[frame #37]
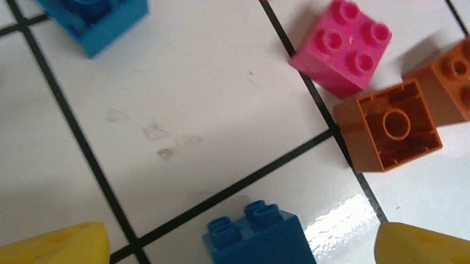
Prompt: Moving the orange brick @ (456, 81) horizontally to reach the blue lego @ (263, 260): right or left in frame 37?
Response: Left

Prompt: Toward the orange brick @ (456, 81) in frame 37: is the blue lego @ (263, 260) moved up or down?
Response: Up

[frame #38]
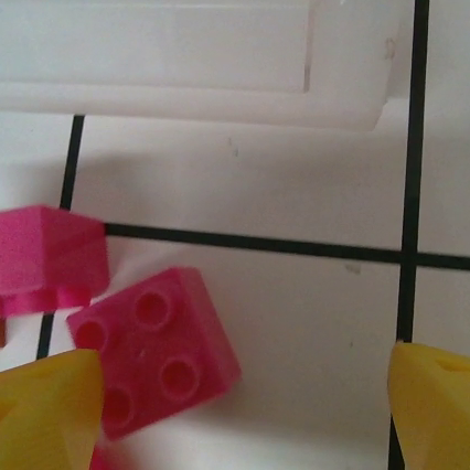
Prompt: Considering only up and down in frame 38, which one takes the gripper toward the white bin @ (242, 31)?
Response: Up

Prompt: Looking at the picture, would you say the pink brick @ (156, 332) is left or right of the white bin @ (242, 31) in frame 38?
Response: Left

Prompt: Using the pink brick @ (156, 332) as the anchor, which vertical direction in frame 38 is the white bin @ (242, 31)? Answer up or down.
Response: Up

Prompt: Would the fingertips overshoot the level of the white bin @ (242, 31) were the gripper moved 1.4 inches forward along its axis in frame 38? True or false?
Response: True

